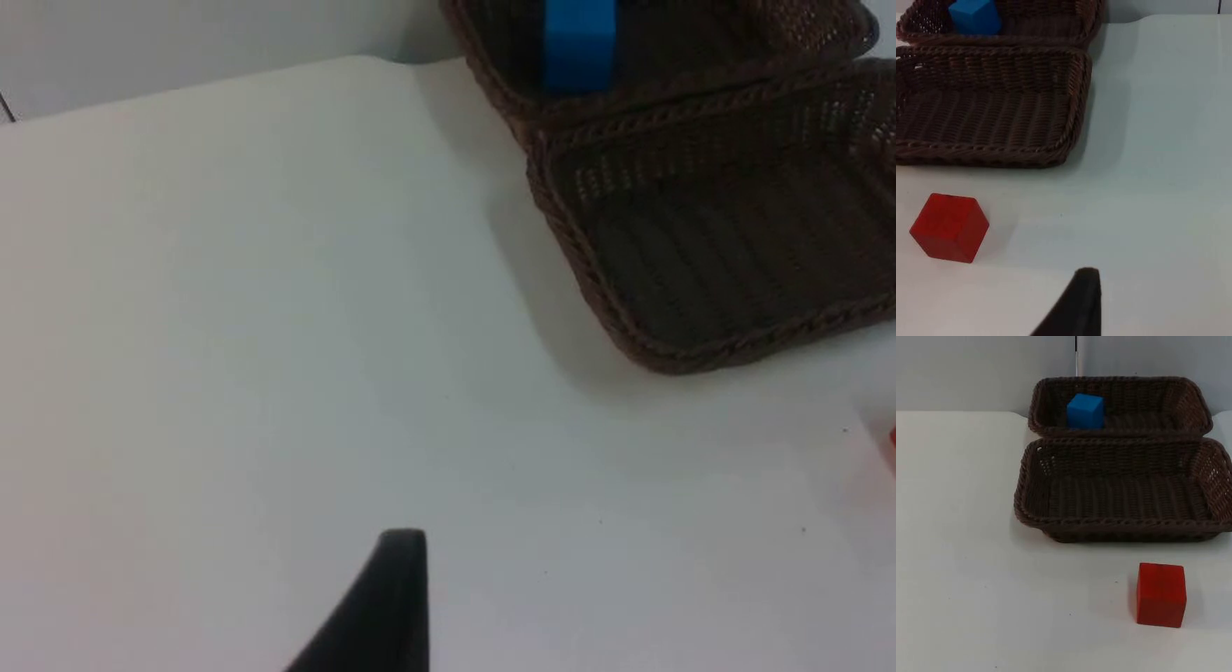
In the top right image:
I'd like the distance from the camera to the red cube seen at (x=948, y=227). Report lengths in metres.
roughly 0.410 metres

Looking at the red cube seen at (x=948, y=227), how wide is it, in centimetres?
roughly 6.5 centimetres

